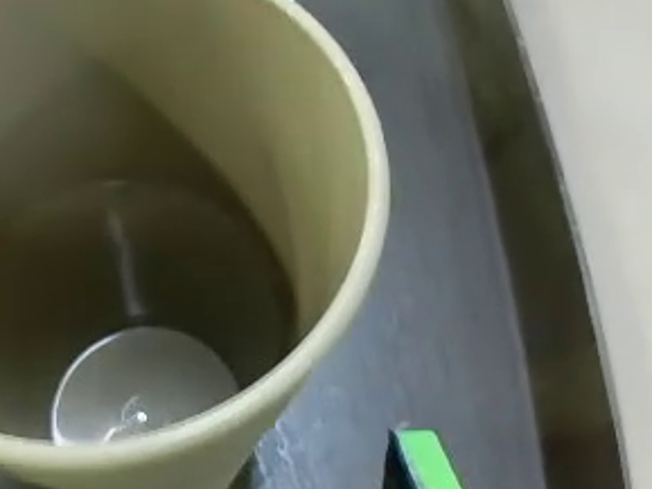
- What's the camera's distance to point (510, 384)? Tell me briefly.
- Roughly 28.2 cm.
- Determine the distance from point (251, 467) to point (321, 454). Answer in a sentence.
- That's roughly 2.3 cm.
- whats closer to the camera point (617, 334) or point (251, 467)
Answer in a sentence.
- It's point (251, 467).
